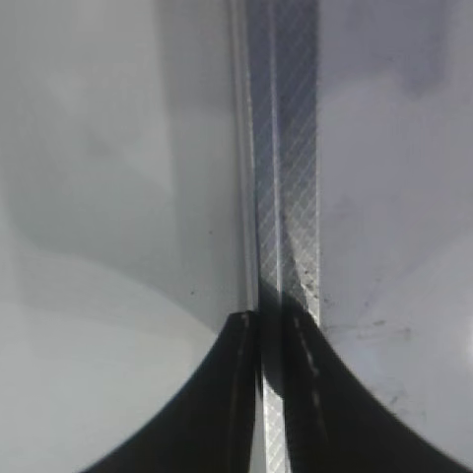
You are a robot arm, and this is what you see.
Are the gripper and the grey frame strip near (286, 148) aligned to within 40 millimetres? no
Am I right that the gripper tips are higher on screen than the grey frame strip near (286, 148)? no
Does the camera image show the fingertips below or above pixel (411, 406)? above
